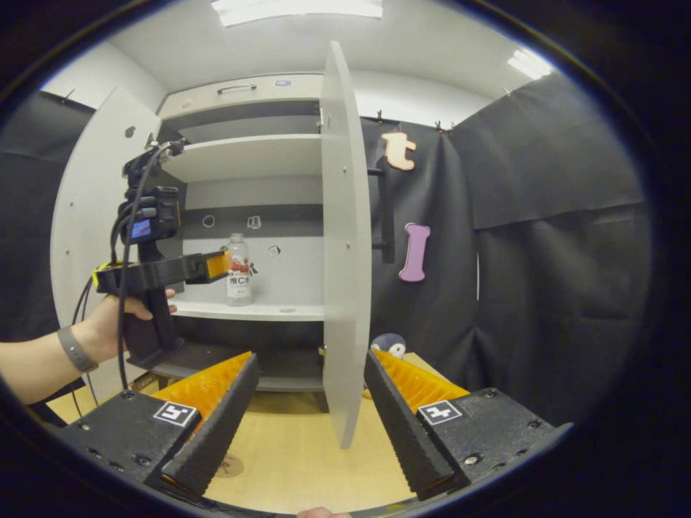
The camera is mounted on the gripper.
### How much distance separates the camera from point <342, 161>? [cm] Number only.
27.9

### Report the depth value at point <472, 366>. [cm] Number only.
98.6

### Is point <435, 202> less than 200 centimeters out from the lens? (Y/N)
Y

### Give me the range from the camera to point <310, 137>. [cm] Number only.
45.2

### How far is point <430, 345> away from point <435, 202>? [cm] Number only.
79.3

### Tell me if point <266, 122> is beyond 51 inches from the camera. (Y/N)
N

